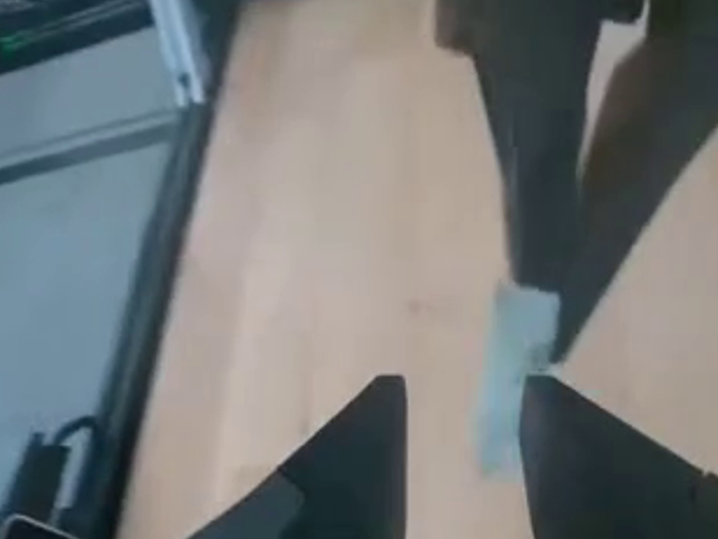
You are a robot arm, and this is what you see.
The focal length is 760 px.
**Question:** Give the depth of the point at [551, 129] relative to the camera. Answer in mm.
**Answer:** That's 146mm.

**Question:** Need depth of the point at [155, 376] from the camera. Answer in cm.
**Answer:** 39.4cm or so.

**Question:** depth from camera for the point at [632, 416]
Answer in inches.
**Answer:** Maybe 11.3in.

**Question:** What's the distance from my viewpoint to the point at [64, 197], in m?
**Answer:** About 2.193m.

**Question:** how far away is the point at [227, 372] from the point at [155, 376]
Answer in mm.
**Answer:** About 44mm apart.

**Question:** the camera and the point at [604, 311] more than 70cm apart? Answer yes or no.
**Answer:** No.

